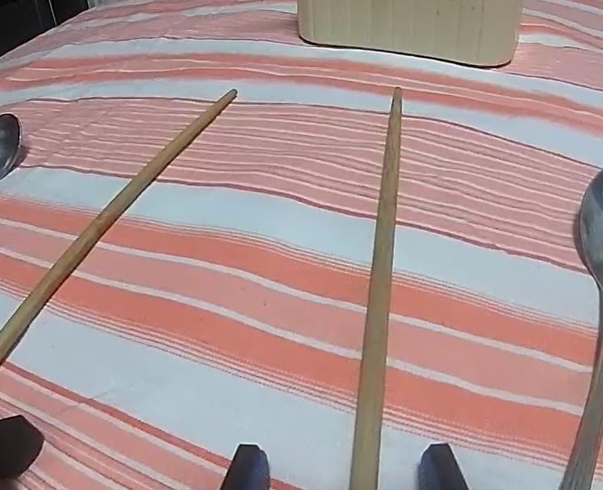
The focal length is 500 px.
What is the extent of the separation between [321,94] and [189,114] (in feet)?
0.248

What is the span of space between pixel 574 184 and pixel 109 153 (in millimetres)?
233

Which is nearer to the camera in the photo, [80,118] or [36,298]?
[36,298]

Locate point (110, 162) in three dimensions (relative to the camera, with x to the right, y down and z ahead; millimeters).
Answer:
(-99, -45, 246)

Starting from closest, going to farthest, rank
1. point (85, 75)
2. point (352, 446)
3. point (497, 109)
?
point (352, 446)
point (497, 109)
point (85, 75)

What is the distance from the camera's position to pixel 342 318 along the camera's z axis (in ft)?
0.507

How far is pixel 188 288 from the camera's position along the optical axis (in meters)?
0.170

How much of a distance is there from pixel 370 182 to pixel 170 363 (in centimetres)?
11.2

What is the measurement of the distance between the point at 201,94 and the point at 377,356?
21.6 cm

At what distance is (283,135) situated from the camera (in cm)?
24.5

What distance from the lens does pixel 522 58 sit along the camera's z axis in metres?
0.325

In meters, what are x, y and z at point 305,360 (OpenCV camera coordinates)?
(0.001, 0.034, 0.144)

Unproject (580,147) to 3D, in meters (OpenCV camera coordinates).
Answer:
(0.141, -0.055, 0.226)

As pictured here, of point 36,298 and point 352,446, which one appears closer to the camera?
point 352,446

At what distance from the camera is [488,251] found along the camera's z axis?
0.173 metres

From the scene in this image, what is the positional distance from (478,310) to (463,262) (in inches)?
0.91

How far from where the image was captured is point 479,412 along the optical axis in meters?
0.125

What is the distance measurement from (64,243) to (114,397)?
0.296ft

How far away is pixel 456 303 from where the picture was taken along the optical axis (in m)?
0.156

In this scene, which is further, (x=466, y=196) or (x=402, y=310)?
(x=466, y=196)

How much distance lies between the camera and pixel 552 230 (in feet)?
0.590

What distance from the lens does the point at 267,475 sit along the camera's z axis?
0.113 m

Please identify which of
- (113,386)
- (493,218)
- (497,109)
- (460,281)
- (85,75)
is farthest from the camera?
(85,75)
